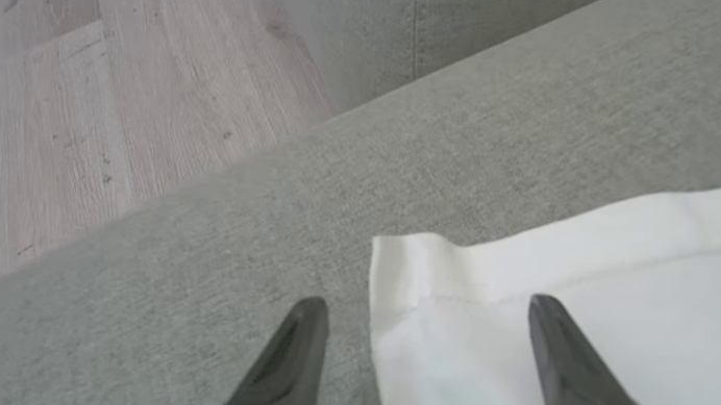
* **closest to lens, the surface at (185, 29) or the surface at (505, 91):** surface at (505, 91)
* **the surface at (469, 225) camera depth (metres):** 0.130
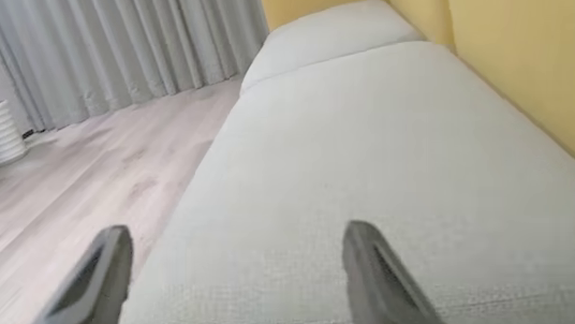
* **closest to lens, the surface at (157, 6) or the surface at (221, 112):** surface at (221, 112)
* **the surface at (264, 318) camera depth (metres):** 0.496
